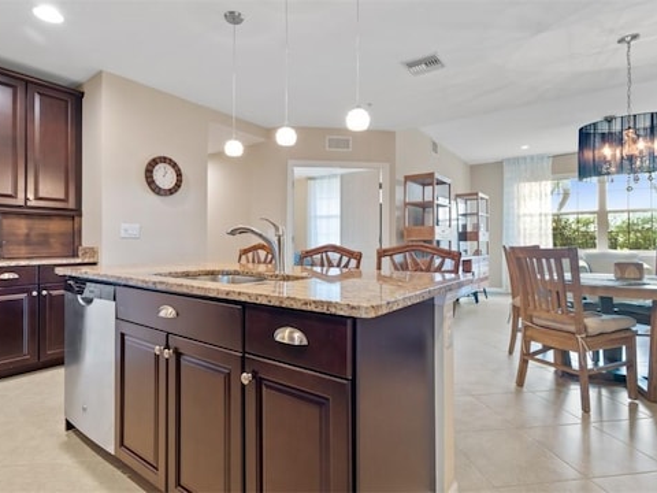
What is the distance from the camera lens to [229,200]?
17.5 ft

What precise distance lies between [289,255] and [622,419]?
140 inches

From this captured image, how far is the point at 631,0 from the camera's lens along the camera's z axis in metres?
2.44

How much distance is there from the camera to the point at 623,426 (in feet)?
7.12

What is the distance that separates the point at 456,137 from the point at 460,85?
247 cm

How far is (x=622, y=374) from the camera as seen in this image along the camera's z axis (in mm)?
2961

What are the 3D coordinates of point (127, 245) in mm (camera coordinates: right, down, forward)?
(-1791, -6, 3325)

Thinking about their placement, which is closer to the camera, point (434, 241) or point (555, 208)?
point (434, 241)

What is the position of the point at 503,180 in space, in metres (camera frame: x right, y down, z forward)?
(3.44, -1.32, 7.82)

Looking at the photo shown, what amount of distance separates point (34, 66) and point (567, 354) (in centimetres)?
479

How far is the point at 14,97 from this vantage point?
9.54ft

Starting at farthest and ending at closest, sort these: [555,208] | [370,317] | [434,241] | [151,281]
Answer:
[555,208] → [434,241] → [151,281] → [370,317]

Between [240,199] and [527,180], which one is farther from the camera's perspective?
[527,180]

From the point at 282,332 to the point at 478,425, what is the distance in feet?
5.32

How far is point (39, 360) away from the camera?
9.44 ft

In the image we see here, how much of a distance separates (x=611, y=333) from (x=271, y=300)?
8.11ft

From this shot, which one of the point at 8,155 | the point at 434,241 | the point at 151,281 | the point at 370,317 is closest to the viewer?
the point at 370,317

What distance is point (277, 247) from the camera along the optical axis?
1.98m

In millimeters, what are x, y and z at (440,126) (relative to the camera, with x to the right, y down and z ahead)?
(1506, -1632, 5323)

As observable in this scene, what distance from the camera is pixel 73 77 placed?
324cm

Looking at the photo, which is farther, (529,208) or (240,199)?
(529,208)

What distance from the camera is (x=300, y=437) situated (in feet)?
3.44

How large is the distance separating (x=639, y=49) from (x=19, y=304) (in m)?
5.12
